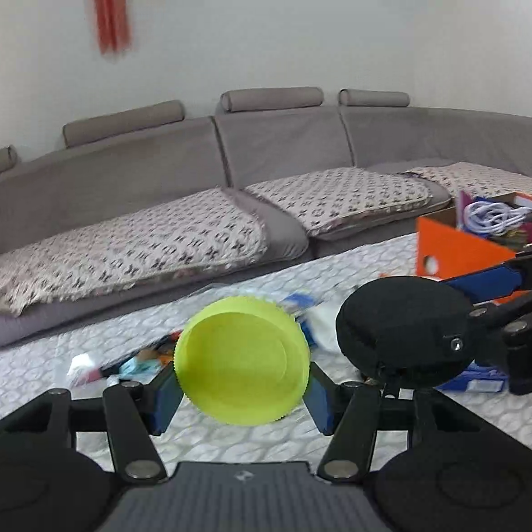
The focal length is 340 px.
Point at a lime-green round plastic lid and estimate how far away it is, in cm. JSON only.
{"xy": [241, 359], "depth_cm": 12.8}
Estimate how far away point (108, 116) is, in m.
1.27
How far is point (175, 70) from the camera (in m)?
1.34
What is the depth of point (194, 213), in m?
1.09
